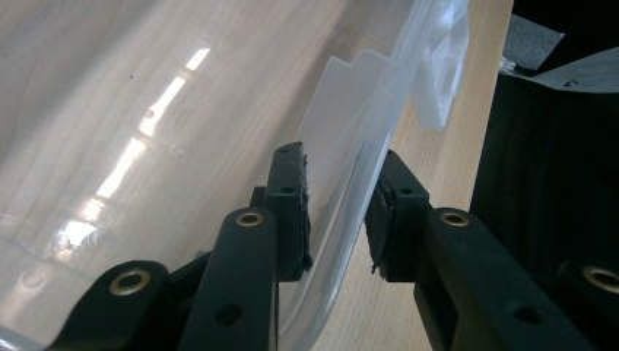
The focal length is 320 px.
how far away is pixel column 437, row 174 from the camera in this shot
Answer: 8.0 inches.
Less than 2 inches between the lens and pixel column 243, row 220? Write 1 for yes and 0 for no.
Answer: 0
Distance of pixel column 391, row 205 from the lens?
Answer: 3.0 inches.
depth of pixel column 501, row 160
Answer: 10.9 inches.
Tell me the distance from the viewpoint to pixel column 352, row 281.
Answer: 6.7 inches.
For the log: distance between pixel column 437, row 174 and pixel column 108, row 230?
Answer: 7.4 inches.
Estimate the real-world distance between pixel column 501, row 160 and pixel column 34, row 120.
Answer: 13.0 inches.
